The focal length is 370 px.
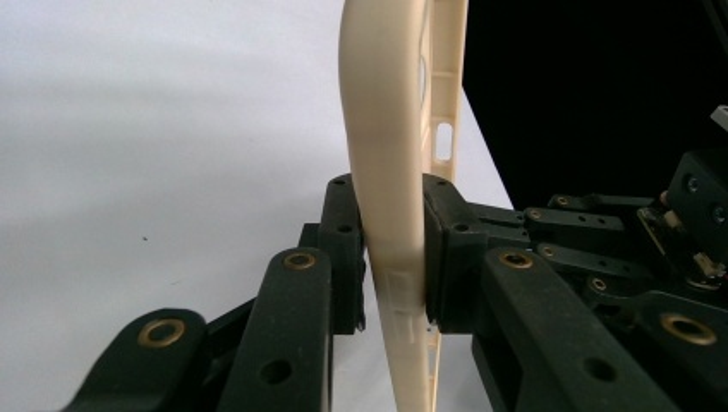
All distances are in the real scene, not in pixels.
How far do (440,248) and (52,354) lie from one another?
0.132m

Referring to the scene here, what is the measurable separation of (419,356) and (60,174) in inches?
5.71

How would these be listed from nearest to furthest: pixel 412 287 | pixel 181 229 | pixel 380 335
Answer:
pixel 412 287, pixel 181 229, pixel 380 335

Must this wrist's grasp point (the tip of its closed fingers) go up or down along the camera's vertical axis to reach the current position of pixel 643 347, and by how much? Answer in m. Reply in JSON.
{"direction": "down", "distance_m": 0.021}

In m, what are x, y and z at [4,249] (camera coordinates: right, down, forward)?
(-0.118, 0.014, 0.121)

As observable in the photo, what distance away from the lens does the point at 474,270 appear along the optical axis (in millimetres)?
80

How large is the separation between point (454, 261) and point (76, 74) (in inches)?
6.73

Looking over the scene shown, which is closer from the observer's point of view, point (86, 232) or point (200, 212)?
point (86, 232)

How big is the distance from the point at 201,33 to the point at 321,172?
107 millimetres

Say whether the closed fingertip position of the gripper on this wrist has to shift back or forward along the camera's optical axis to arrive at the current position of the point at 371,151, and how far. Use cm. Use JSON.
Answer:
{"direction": "back", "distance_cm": 4.5}

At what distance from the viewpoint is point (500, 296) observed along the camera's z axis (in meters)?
0.066

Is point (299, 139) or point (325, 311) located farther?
point (299, 139)

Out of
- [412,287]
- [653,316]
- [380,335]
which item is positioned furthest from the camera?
[380,335]

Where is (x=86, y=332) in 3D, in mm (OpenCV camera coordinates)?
(-98, 44, 130)

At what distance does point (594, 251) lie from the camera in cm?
18.3

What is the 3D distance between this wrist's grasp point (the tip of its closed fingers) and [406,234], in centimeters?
3.3

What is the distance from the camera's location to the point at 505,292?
0.211ft

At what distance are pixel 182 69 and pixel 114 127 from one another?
0.053m

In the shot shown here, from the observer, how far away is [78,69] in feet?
0.509

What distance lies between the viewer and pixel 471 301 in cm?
8.3

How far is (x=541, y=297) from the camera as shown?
2.45 inches

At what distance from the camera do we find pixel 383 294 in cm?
8.8

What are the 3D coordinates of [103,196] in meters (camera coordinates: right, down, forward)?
(-0.104, -0.004, 0.148)

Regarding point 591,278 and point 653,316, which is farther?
point 591,278

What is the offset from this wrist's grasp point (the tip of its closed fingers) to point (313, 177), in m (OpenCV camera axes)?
(-0.043, -0.021, 0.131)

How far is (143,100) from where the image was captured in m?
0.173

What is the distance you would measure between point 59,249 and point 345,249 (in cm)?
11.6
